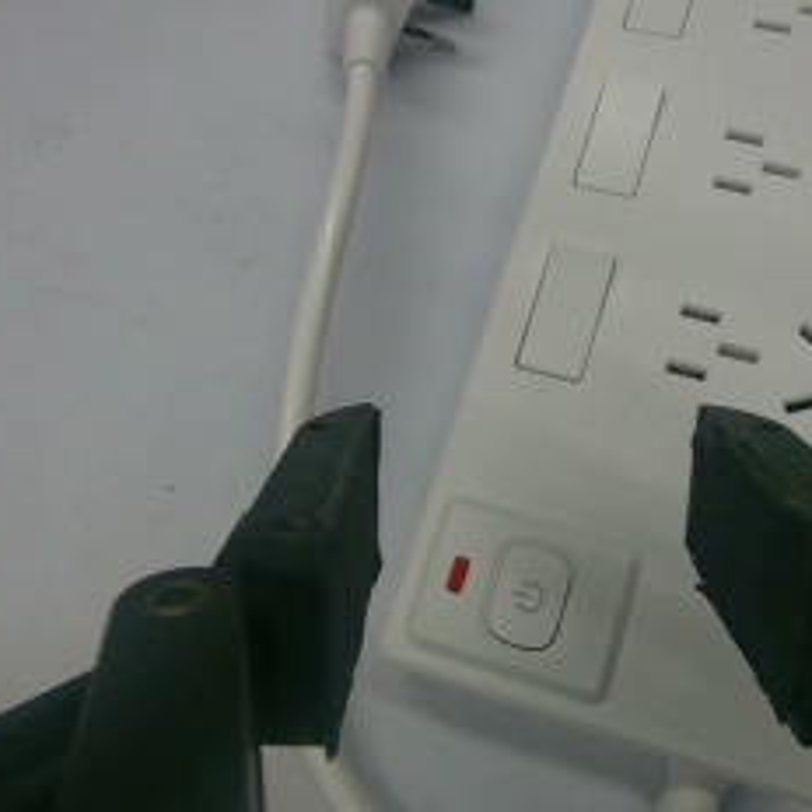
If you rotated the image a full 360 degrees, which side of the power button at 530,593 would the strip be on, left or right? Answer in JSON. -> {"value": "right"}
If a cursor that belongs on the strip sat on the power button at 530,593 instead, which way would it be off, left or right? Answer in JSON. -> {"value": "left"}
